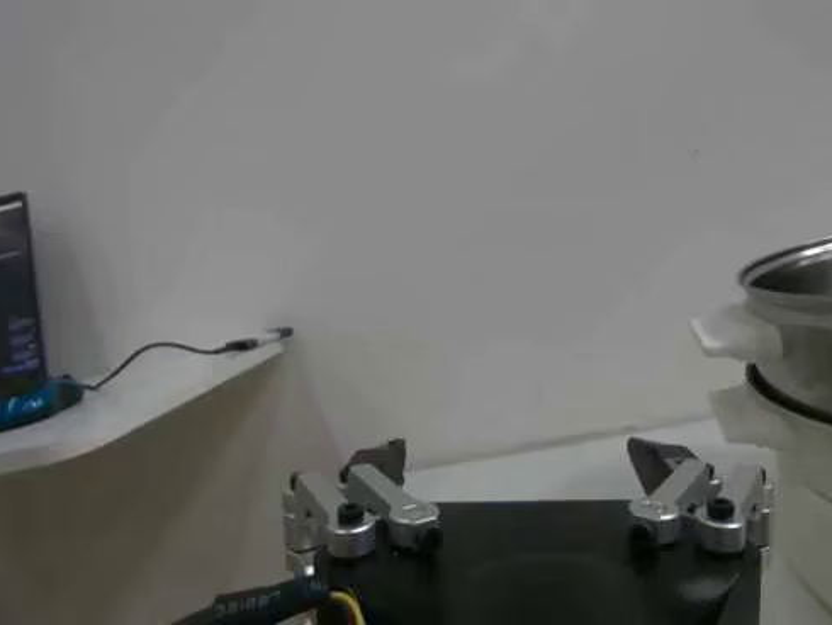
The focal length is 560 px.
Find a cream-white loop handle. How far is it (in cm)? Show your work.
Position in the image: (734, 335)
Endpoints: (695, 333), (778, 333)
Span in pixels = 778 - 695 = 83 px
Real span ≈ 5.1 cm
Depth = focal length * real span / span in pixels = 560 * 5.1 / 83 = 34.4 cm
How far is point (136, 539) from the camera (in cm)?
78.9
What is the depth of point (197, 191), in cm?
70.6
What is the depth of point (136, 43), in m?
0.68
